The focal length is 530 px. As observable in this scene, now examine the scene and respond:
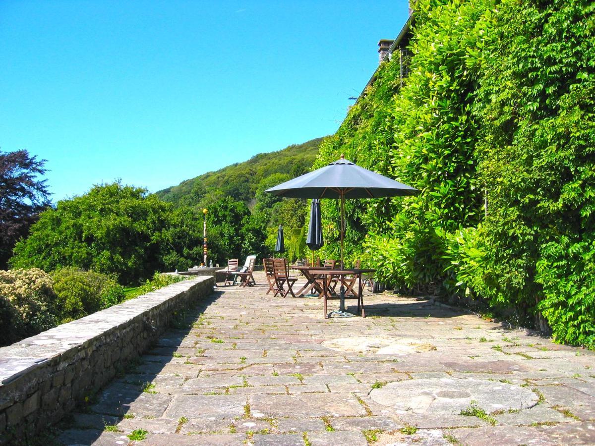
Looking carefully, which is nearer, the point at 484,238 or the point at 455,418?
the point at 455,418

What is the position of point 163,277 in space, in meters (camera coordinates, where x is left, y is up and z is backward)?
(3.36, -1.38, -13.38)

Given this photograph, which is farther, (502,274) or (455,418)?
(502,274)

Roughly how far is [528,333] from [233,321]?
417cm

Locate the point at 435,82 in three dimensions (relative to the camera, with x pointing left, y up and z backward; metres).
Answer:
(-2.15, 2.20, -8.29)

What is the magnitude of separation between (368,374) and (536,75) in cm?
352

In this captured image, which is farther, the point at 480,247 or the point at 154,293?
the point at 154,293

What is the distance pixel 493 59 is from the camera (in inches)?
245

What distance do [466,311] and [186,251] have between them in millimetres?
19330

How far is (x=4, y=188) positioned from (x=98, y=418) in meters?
36.2

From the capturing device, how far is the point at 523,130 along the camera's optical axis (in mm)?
5574

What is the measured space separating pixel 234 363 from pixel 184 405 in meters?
1.37

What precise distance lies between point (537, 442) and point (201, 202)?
7060cm

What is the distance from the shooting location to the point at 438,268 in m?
9.08

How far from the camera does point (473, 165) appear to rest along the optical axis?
8141 millimetres

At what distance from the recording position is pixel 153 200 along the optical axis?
1106 inches

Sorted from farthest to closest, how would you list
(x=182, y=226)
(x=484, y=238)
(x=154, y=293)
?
(x=182, y=226) → (x=154, y=293) → (x=484, y=238)

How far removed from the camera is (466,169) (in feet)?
26.8

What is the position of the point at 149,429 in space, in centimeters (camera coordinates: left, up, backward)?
(94, -131, -337)

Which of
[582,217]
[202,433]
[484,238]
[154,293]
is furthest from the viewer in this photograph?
[154,293]

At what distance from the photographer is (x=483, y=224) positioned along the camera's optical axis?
7043 millimetres

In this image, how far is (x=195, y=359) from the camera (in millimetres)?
5398

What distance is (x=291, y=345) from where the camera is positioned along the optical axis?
6.17 m
